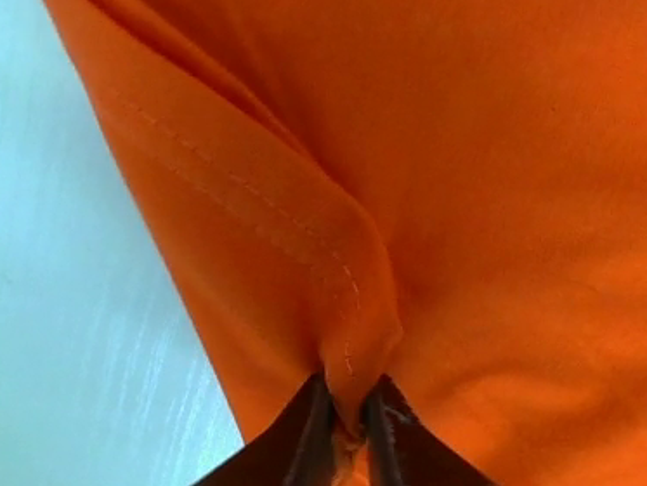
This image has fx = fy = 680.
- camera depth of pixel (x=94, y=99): 5.4 inches
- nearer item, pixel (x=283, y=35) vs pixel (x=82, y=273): Pixel (x=283, y=35)
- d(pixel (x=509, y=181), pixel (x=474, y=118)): 0.6 inches
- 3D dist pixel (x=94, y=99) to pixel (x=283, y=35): 1.5 inches
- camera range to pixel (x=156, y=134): 5.4 inches
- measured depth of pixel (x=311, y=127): 5.3 inches
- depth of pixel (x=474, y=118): 5.1 inches
